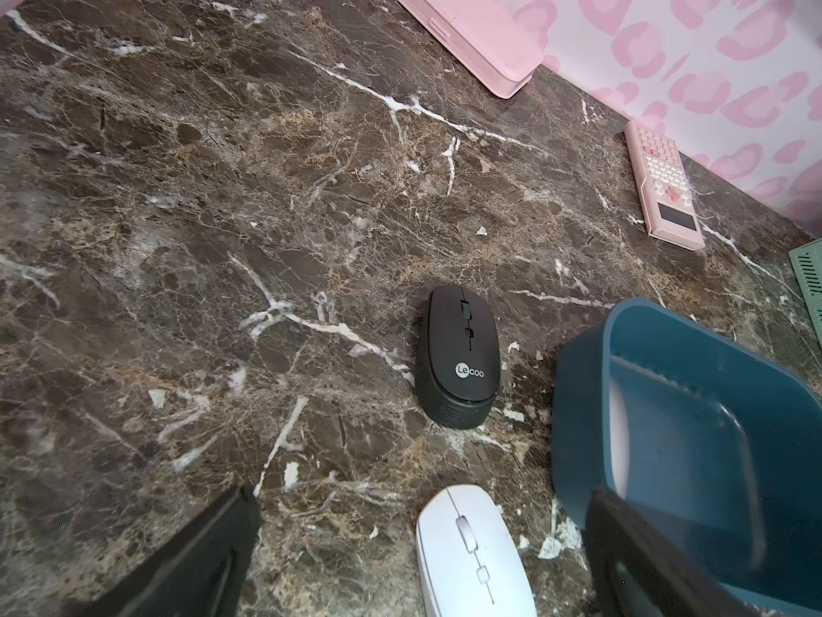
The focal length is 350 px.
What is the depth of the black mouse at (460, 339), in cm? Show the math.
Real span ≈ 9.5 cm
Edge pixels: (452, 427), (465, 287)
Span in pixels = √((465 - 452)² + (427 - 287)²) = 141 px
Distance = focal length · real span / span in pixels = 350 · 9.5 / 141 = 23.6 cm
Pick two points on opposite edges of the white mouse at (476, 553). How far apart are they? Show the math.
Real span ≈ 5.8 cm
Edge pixels: (419, 563), (516, 547)
Span in pixels = √((516 - 419)² + (563 - 547)²) = 98 px
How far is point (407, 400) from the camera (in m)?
0.236
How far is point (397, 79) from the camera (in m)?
0.343
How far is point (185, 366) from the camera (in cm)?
19.8
